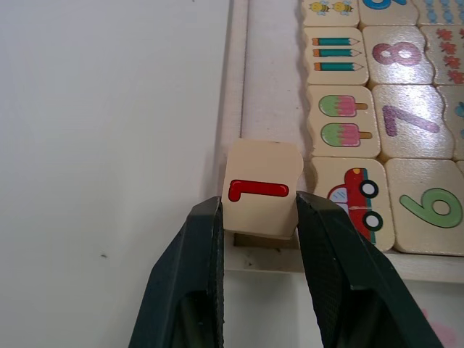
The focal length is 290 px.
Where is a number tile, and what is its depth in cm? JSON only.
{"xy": [425, 188], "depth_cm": 10.6}
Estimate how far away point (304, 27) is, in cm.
14.4
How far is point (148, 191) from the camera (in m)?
0.117
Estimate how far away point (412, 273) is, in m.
0.097
